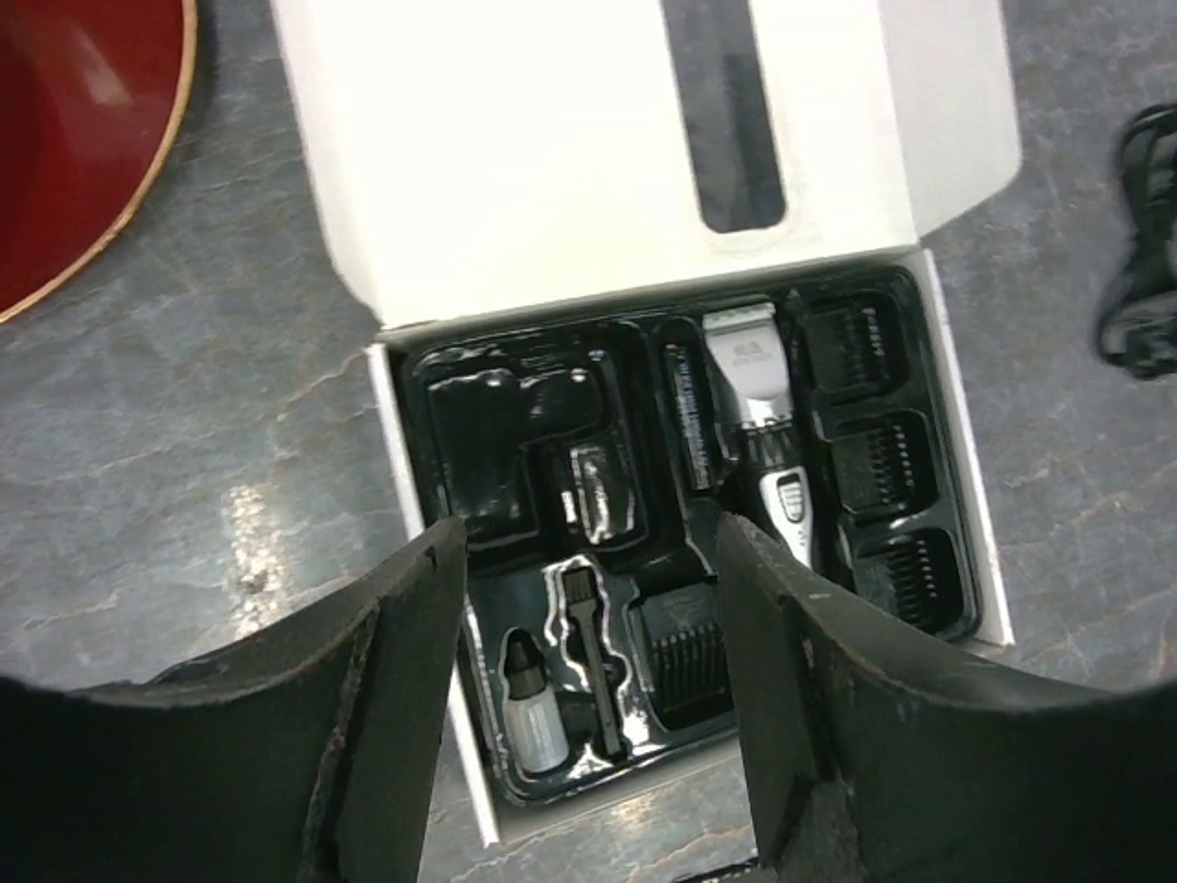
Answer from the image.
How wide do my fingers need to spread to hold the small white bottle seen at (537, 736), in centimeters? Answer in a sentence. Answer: The width across the small white bottle seen at (537, 736) works out to 2.1 centimeters.
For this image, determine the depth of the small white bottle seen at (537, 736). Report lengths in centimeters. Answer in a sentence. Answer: The estimated depth of the small white bottle seen at (537, 736) from the camera is 29.8 centimeters.
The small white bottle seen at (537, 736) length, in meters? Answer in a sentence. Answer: The longest side of the small white bottle seen at (537, 736) is approximately 0.058 meters.
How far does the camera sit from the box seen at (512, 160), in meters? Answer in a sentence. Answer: From the lens, the box seen at (512, 160) is about 0.292 meters away.
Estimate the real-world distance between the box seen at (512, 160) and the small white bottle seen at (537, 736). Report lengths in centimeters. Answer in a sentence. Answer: A straight line from the box seen at (512, 160) to the small white bottle seen at (537, 736) would be 23.7 centimeters long.
